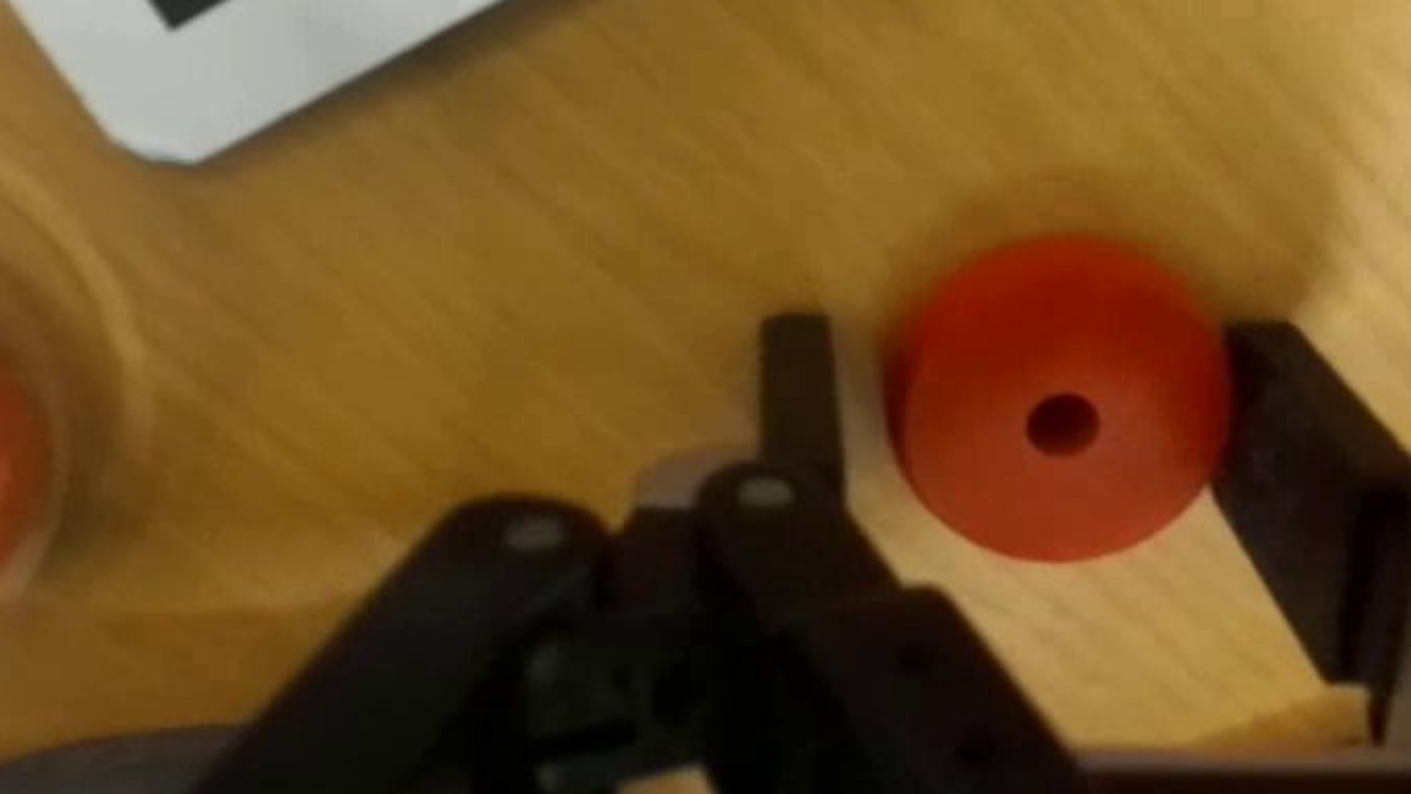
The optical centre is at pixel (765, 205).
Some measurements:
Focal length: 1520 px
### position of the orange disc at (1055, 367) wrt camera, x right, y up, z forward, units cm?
2.9, -1.6, 15.2

